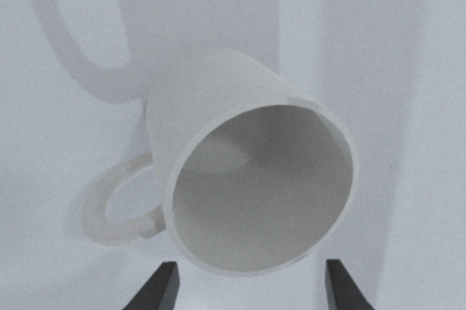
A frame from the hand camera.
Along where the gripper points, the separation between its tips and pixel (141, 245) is 0.08 m.
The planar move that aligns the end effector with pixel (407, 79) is 0.11 m to the right and 0.04 m up.
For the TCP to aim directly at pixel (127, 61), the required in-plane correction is 0.07 m to the left and 0.07 m up.
